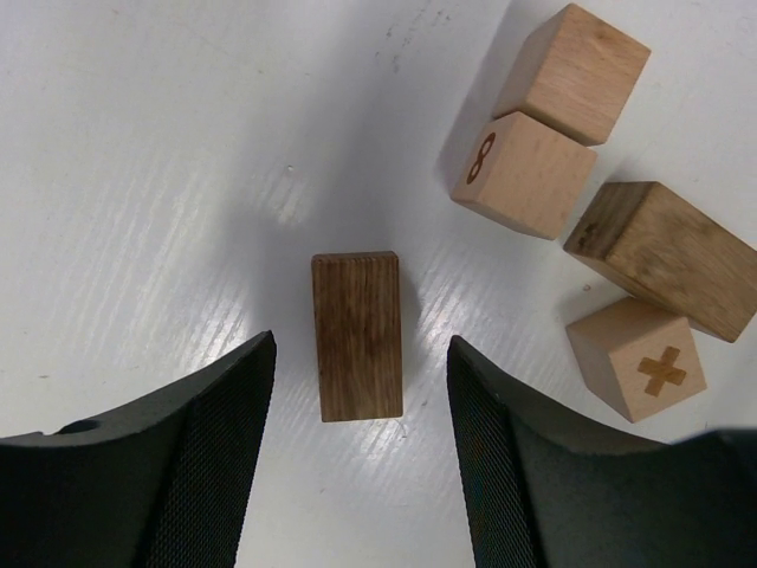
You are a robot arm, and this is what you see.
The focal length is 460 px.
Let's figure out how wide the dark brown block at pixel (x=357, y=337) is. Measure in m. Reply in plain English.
To fit around the dark brown block at pixel (x=357, y=337), the fingers should spread 0.030 m.
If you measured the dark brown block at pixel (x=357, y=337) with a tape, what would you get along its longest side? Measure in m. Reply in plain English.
Taking its longest dimension, the dark brown block at pixel (x=357, y=337) measures about 0.060 m.
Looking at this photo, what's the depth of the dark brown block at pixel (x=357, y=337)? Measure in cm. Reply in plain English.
From where the picture was taken, the dark brown block at pixel (x=357, y=337) is about 16.1 cm away.
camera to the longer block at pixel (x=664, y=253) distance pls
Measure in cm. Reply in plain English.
The longer block at pixel (x=664, y=253) lies at roughly 14.8 cm from the camera.
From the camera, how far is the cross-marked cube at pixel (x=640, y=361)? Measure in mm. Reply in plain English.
From where the picture was taken, the cross-marked cube at pixel (x=640, y=361) is about 155 mm away.
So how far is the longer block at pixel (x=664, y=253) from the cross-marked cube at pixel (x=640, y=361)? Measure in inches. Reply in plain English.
The estimated distance from the cross-marked cube at pixel (x=640, y=361) to the longer block at pixel (x=664, y=253) is 1.4 in.
